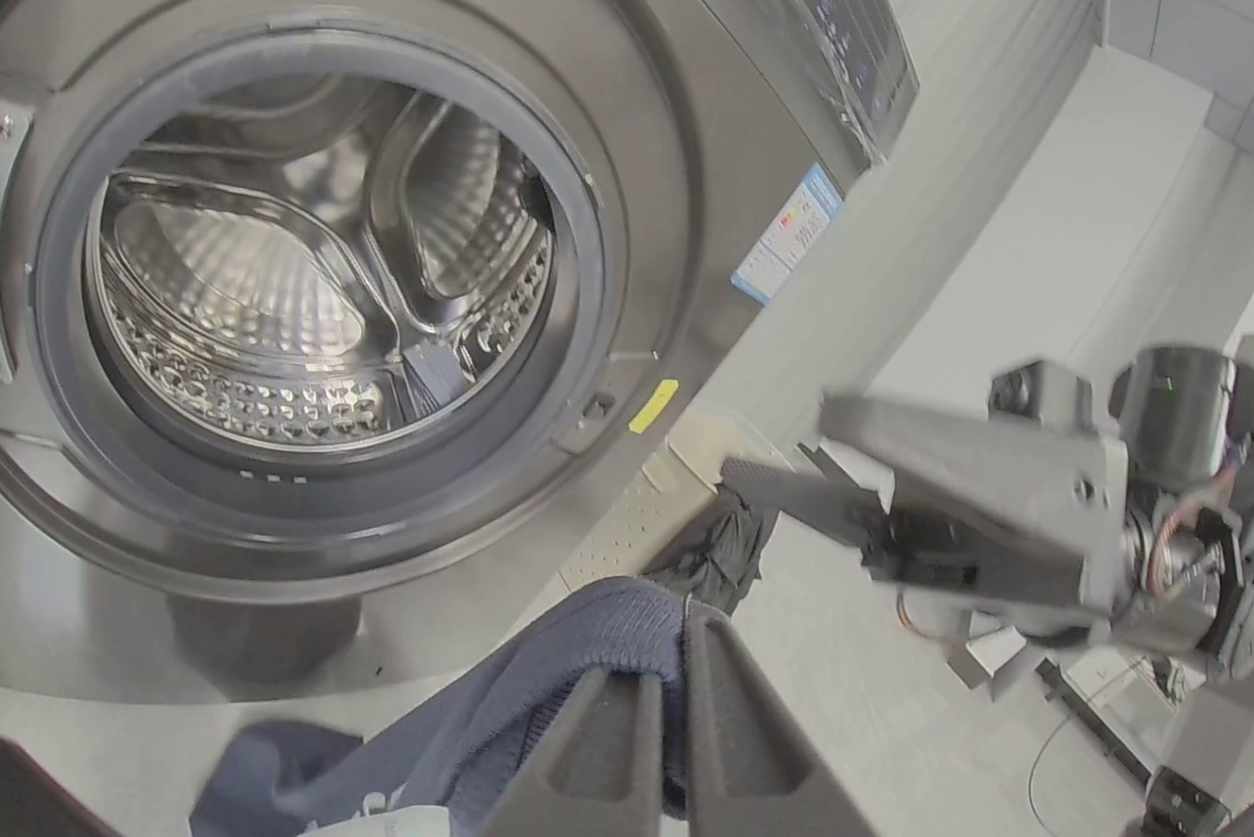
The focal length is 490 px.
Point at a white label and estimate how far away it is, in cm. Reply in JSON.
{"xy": [811, 209], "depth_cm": 37.1}
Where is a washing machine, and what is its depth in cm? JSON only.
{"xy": [408, 12], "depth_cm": 16.1}
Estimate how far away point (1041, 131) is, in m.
1.975
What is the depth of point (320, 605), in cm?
31.6
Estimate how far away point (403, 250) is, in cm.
49.9
